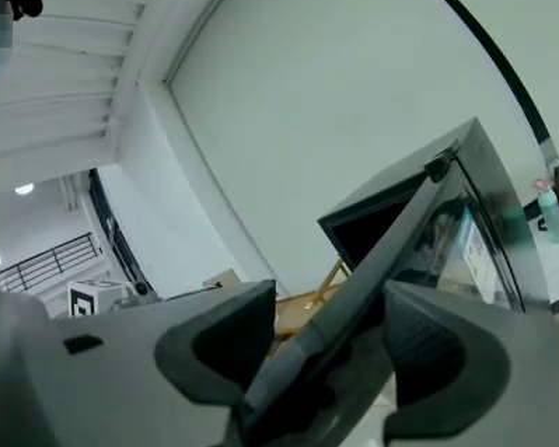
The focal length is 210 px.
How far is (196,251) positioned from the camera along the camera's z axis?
1.751 meters

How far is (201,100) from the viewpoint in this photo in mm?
1377

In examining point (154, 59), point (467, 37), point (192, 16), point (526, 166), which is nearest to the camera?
point (467, 37)

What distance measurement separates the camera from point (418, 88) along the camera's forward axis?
65.5cm

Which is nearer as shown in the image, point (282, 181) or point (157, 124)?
point (282, 181)

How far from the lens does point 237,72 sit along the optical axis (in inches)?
44.18

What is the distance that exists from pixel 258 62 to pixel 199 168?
2.780ft

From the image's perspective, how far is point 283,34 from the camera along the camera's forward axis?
2.855 feet

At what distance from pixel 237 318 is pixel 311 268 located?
4.449 ft

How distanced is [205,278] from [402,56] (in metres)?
2.051

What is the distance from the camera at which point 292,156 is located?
114.0 cm

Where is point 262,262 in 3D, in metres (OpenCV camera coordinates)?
(-0.122, 0.281, 1.560)

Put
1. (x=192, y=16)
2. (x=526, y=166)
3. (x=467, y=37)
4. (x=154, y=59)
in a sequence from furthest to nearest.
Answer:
1. (x=154, y=59)
2. (x=192, y=16)
3. (x=526, y=166)
4. (x=467, y=37)

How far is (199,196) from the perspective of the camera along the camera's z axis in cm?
146.3

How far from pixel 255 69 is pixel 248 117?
28.9cm

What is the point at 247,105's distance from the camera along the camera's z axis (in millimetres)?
1175

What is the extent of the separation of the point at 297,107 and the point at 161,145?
3.666ft

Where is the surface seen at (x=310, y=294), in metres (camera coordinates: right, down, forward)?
(0.165, 0.412, 1.210)

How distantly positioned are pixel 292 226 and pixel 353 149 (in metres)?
0.618

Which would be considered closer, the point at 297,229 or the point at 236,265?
the point at 297,229

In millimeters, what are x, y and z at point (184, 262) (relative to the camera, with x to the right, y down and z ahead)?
(-889, 378, 2005)

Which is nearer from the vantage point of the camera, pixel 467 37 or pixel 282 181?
pixel 467 37

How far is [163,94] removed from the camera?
4.960 ft
